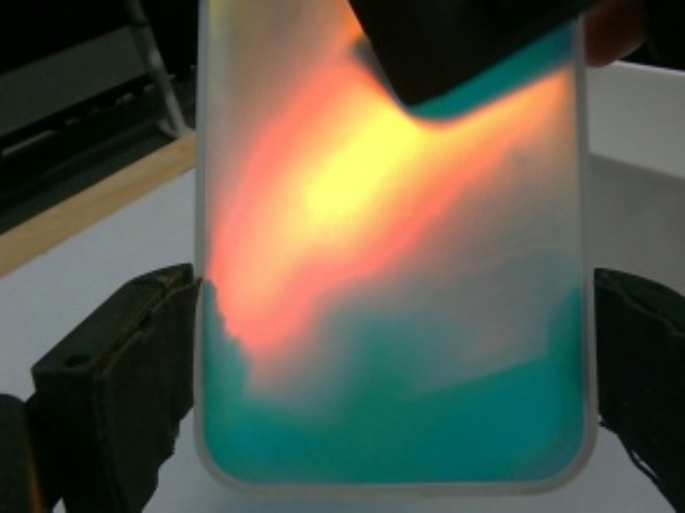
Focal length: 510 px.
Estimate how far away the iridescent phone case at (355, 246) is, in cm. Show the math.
True span ≈ 6.6 cm
Opposite edges: (199, 246), (581, 246)
Apparent span = 581 - 199 = 382 px
Distance from the camera = focal length × true span / apparent span = 510 × 6.6 / 382 = 8.8 cm
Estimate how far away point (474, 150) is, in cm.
8.5
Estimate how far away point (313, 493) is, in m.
0.09
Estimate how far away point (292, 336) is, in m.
0.09
